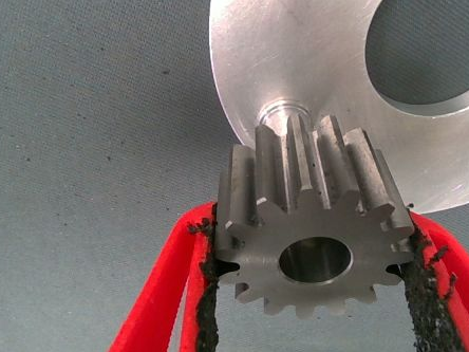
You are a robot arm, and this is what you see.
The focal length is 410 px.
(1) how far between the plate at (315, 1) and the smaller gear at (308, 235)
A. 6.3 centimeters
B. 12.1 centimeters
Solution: A
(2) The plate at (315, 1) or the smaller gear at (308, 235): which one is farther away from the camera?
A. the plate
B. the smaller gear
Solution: A
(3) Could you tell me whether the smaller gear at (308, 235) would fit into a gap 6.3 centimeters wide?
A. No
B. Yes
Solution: B
